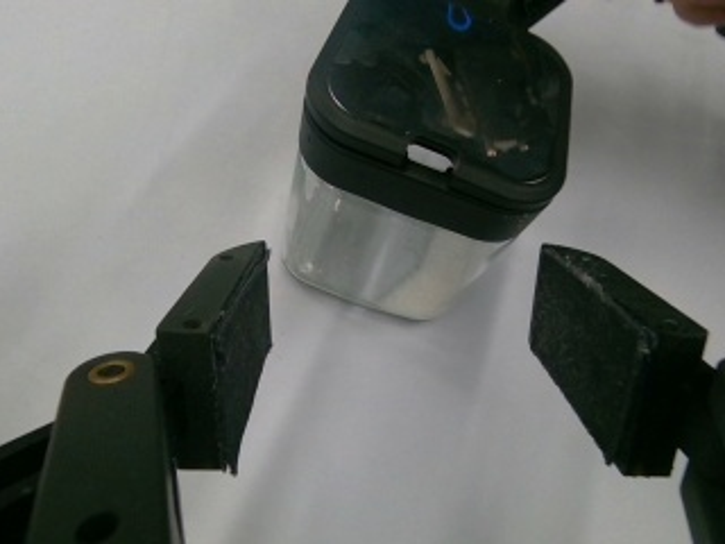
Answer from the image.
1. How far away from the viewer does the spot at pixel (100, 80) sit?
The camera is 219 mm from the spot at pixel (100, 80).
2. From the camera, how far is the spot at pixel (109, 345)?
Roughly 167 mm.
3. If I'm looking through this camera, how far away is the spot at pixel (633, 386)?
The depth is 75 mm.
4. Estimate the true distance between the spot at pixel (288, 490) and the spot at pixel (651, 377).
Somewhere around 122 mm.
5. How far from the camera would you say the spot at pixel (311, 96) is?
I'd say 129 mm.
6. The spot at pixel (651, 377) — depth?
Roughly 73 mm.
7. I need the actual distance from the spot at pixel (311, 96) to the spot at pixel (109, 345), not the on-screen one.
approx 109 mm
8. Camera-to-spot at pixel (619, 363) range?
Approximately 78 mm.
